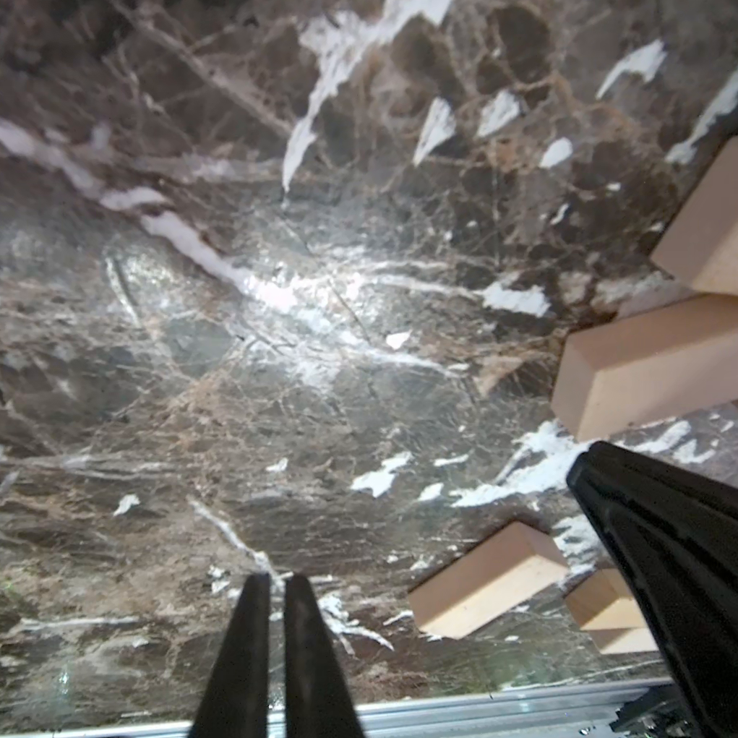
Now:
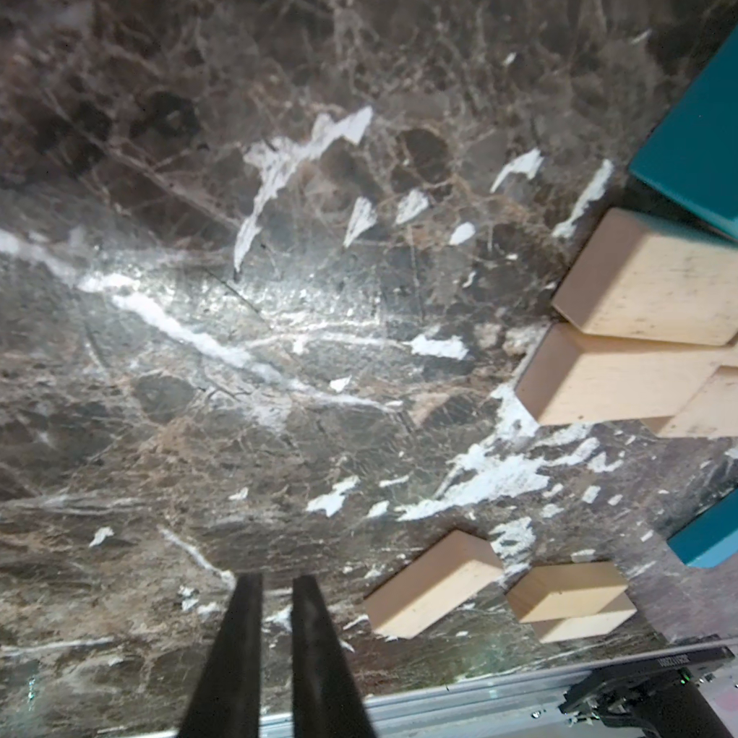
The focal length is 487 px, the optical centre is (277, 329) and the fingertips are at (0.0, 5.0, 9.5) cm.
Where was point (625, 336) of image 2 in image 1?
out of view
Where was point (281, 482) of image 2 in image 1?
[325, 454]
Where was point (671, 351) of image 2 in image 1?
out of view
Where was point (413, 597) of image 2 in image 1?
[464, 594]
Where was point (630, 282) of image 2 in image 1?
out of view
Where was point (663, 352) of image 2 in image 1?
out of view
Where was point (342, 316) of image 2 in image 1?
[405, 254]
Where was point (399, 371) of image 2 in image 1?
[467, 327]
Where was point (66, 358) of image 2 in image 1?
[88, 292]
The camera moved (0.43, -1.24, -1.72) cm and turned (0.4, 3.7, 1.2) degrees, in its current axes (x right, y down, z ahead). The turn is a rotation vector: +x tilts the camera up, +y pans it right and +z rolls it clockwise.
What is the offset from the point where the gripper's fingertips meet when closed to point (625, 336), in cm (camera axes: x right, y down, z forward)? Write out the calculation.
In image 1: out of view, so can't triangulate
Estimated depth ≈ 13.8 cm
Right of the camera = (x - centre x) · depth / focal length = (625 - 277) · 13.8 / 487 = 9.9 cm
Down from the camera = (y - centre y) · depth / focal length = (336 - 329) · 13.8 / 487 = 0.2 cm
Offset = (right, down, depth) - fingertips = (9.9, 0.2, 13.8) - (0.0, 5.0, 9.5) = (9.9, -4.8, 4.3) cm
Between the fingers? no
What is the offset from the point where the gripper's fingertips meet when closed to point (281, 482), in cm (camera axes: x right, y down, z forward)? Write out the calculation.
In image 1: (325, 454)
Lens distortion: small, but non-square pixels can throw off triangulation
Estimated depth ≈ 16.5 cm
Right of the camera ≈ 0.1 cm
Down from the camera ≈ 4.9 cm
Offset = (right, down, depth) - fingertips = (0.1, 4.9, 16.5) - (0.0, 5.0, 9.5) = (0.1, -0.1, 7.0) cm
Between the fingers? no
